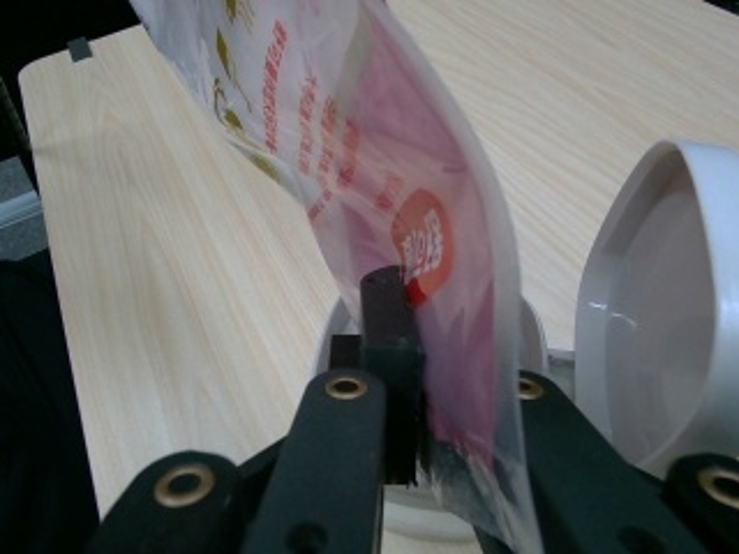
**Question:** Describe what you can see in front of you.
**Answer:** A plastic bag with pink and clear areas and red printing is between the black fingers of my gripper. Behind it is a pale wood-grain table, with a white container partly hidden below the bag and a rounded white lid-like piece standing up on the right. The area beyond the table's left edge is mostly dark.

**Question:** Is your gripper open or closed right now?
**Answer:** Partly open, around a bag

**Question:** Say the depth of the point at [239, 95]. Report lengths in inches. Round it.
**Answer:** 6 in

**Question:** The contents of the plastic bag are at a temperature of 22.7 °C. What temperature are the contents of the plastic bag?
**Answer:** The contents of the plastic bag are at 22.7 °C.

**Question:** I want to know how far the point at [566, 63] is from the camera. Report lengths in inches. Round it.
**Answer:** 17 in

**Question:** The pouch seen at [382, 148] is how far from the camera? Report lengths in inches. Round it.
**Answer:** 4 in

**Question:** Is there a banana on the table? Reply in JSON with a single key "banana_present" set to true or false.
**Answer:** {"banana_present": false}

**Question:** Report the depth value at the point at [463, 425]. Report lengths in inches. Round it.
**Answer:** 3 in

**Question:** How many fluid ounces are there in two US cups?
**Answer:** There are 16 US fluid ounces in two US cups.

